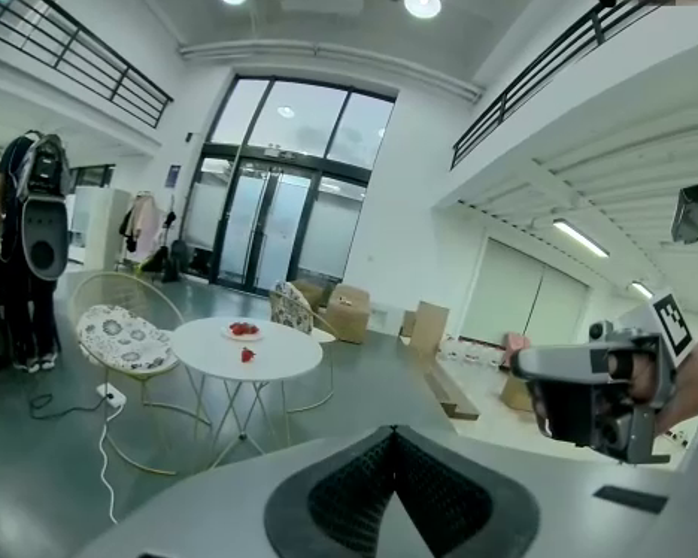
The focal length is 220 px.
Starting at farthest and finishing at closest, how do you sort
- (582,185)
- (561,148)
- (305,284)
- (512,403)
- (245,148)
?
1. (245,148)
2. (305,284)
3. (512,403)
4. (582,185)
5. (561,148)

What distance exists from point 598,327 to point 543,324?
18.747 ft

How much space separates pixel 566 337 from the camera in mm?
3893

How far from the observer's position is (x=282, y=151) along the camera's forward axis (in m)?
4.208

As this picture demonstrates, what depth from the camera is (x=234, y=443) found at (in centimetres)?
92.2

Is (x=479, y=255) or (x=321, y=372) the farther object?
(x=479, y=255)

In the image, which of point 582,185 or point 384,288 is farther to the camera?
point 384,288

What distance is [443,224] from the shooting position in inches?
153.58

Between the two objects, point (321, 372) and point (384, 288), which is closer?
point (321, 372)

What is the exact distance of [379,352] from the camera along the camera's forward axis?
2884 millimetres

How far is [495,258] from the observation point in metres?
3.955

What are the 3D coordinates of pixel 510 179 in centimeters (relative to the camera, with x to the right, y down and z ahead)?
(193.2, -132.4, 232.1)

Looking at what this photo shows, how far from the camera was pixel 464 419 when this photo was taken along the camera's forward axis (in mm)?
1934

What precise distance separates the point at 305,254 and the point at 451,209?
9.268 feet

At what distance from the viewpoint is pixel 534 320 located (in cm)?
395.8

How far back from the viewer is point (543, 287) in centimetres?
391.7

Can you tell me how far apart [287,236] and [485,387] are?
4383 mm

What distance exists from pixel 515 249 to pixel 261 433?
5.063 m

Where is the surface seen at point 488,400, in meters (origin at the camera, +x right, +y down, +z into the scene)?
(1.896, 1.648, 2.431)

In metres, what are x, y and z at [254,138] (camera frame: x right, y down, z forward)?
(-1.943, -2.845, 4.252)

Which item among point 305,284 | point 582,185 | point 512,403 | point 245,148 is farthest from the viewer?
point 245,148

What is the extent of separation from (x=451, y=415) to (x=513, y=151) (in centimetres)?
271.9

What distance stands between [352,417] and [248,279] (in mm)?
3743
